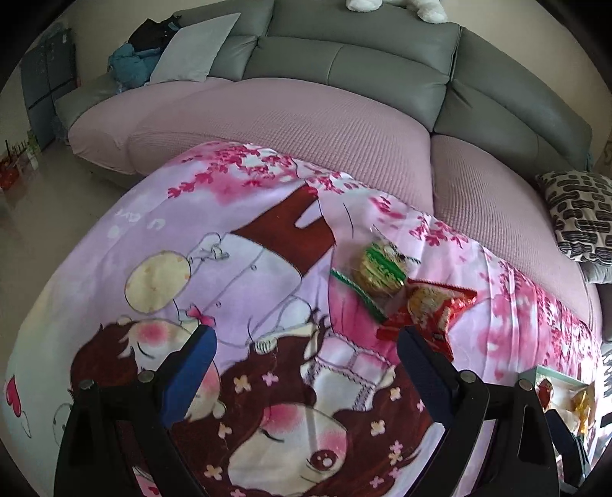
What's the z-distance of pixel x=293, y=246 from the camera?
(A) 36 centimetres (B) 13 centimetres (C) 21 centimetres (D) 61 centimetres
C
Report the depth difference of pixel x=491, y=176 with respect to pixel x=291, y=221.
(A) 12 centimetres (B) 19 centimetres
B
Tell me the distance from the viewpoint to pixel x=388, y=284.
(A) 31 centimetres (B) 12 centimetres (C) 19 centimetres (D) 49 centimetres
C
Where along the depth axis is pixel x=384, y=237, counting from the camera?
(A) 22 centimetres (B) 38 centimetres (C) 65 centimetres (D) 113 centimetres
A
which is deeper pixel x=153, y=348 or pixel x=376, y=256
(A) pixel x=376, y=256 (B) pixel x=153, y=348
A
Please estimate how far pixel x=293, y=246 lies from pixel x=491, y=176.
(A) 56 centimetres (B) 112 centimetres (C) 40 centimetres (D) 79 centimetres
A
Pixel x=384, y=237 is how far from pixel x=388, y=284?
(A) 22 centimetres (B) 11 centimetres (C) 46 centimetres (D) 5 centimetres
D
